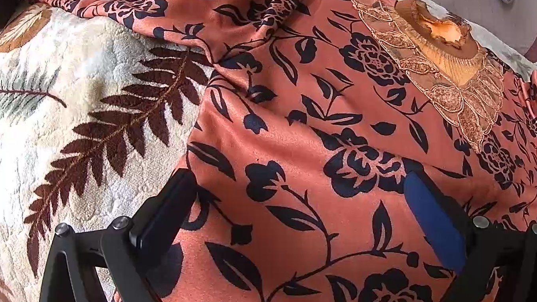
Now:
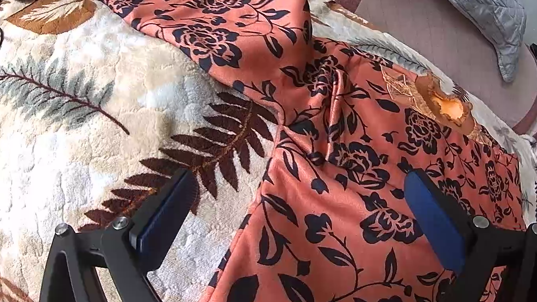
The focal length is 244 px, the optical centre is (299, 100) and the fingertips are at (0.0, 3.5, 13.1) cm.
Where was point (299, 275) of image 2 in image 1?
[235, 244]
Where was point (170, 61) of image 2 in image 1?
[101, 31]
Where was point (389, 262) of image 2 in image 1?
[379, 221]
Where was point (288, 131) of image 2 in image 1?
[219, 69]
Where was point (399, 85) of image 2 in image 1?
[374, 11]
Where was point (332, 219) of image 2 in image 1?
[285, 167]
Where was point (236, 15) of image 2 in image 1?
out of view
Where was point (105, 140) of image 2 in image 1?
[49, 119]
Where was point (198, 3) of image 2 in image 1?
out of view
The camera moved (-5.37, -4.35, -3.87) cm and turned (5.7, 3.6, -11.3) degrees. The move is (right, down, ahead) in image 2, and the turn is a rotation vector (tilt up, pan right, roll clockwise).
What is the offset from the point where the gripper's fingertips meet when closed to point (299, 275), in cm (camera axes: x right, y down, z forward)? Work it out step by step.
Same point in image 1: (235, 244)
Lens distortion: too large to triangulate
Estimated depth ≈ 13.6 cm
Right of the camera ≈ 0.0 cm
Down from the camera ≈ 12.0 cm
From the fingertips = (right, down, depth) − fingertips = (0.0, 12.0, 13.6) − (0.0, 3.5, 13.1) = (0.0, 8.5, 0.5) cm
Between the fingers? no
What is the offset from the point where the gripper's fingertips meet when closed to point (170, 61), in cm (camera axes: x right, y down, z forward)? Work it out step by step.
Same point in image 1: (101, 31)
Lens distortion: too large to triangulate
Estimated depth ≈ 18.5 cm
Right of the camera ≈ -10.9 cm
Down from the camera ≈ -3.3 cm
From the fingertips = (right, down, depth) − fingertips = (-10.9, -3.3, 18.5) − (0.0, 3.5, 13.1) = (-10.9, -6.8, 5.4) cm
Between the fingers? no
